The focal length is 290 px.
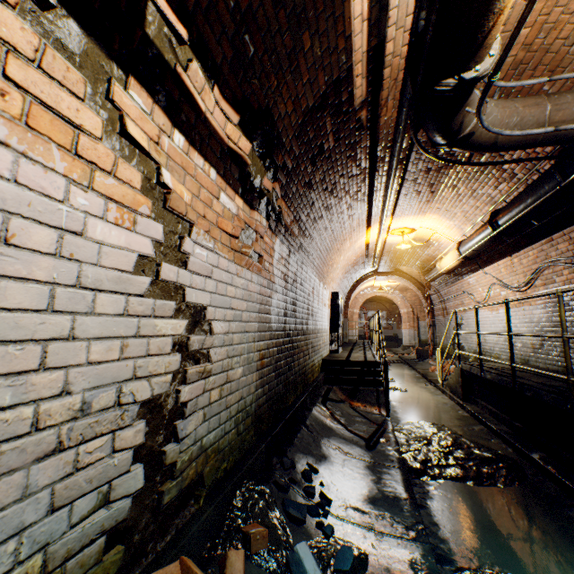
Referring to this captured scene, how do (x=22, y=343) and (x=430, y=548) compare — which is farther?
(x=430, y=548)

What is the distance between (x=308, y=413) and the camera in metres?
4.39

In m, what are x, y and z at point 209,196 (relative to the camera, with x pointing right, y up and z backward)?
(-0.51, 0.59, -1.89)

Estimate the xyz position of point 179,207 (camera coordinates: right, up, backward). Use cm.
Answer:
(-57, 42, -153)

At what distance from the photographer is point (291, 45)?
229 centimetres

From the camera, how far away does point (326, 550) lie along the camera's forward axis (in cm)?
188

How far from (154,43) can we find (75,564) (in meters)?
2.13

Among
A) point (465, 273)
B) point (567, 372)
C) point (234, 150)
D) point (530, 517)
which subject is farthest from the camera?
point (465, 273)

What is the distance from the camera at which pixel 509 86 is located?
2.69 metres

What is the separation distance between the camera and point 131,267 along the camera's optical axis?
1239 mm

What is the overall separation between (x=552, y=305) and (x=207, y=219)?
676cm

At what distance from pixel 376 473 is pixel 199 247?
3.17 meters

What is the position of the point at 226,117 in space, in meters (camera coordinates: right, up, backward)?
(-0.41, 1.16, -1.96)

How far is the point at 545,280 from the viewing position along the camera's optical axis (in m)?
5.67

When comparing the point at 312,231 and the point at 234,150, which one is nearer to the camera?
the point at 234,150

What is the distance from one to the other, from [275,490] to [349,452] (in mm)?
1637

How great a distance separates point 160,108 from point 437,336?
15436 mm

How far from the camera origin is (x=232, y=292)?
226 centimetres

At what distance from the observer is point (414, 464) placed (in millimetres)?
3607

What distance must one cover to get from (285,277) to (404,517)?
272 cm

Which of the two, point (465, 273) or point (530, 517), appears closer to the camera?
point (530, 517)

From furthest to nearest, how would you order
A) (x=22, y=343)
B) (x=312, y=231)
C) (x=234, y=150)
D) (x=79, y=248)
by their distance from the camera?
(x=312, y=231) → (x=234, y=150) → (x=79, y=248) → (x=22, y=343)

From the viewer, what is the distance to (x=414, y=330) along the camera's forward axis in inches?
804
